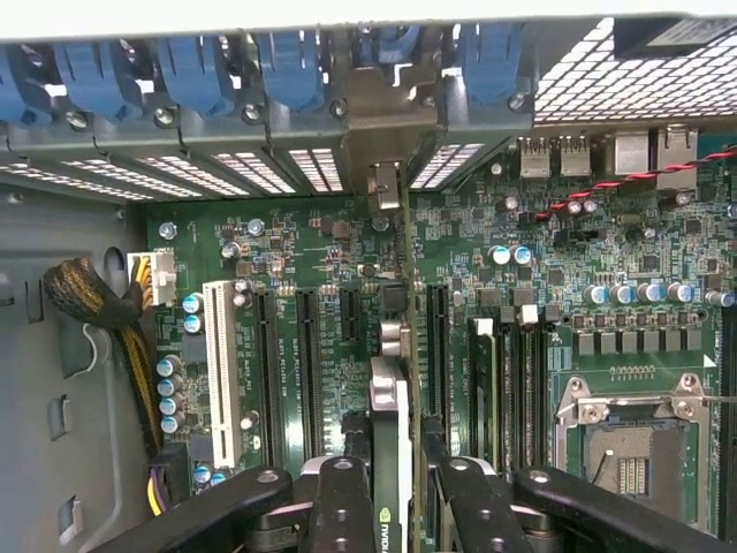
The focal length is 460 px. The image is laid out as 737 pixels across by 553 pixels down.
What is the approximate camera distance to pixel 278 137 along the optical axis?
0.351ft

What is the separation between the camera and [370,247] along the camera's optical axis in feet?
0.71

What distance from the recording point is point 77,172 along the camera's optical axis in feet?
0.43

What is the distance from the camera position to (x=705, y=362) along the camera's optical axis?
219 millimetres

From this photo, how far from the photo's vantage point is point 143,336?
204mm

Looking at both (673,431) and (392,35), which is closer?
(392,35)

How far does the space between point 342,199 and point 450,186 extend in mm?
51

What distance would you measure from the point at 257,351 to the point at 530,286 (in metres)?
0.13

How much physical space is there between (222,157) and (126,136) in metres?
0.03

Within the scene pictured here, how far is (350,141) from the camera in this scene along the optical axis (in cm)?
11.1

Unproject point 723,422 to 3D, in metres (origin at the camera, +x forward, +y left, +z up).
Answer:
(0.221, -0.176, -0.069)

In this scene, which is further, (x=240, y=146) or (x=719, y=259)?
(x=719, y=259)

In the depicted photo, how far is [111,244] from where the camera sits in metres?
0.19

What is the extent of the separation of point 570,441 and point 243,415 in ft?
0.52

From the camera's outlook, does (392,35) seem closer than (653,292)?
Yes

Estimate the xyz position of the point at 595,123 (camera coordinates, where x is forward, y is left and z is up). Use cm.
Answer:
(17.9, -9.1, 6.3)

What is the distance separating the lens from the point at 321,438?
220 millimetres

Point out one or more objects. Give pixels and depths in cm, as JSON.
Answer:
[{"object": "green motherboard", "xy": [553, 265], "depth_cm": 21.6}, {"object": "CPU socket", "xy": [633, 444], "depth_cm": 22.0}, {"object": "gpu", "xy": [392, 403], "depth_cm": 12.8}]
